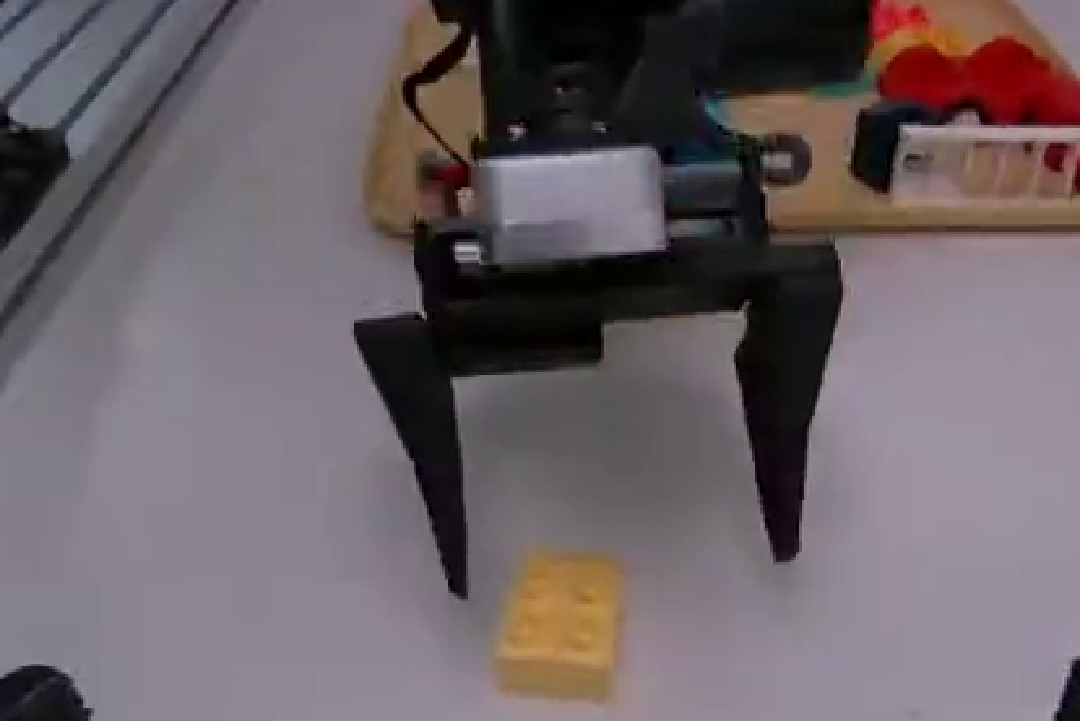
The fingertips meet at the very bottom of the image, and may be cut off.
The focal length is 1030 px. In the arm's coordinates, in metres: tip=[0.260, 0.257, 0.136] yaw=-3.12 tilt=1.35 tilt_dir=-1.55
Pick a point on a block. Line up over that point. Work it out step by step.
Block: pixel (558, 633)
Spot straight below the gripper: below the picture
Gap right in the picture ≈ -0.005 m
Gap up in the picture ≈ 0.122 m
Picture right, in the arm's axes = (cos(yaw), sin(yaw)) = (cos(-3.12), sin(-3.12)) = (-1.000, -0.022)
Picture up, in the arm's axes = (-sin(yaw), cos(yaw)) = (0.022, -1.000)
Move = gap right · picture right + gap up · picture up = -0.005 · (-1.000, -0.022) + 0.122 · (0.022, -1.000) = (0.008, -0.122) m
Target = tip + move = (0.260, 0.257) + (0.008, -0.122) = (0.268, 0.135) m
Length of the move = √(0.008² + (-0.122)²) = 0.122 m
Lined up before the move (within 0.02 m)? 0.122 ≥ 0.02, so no
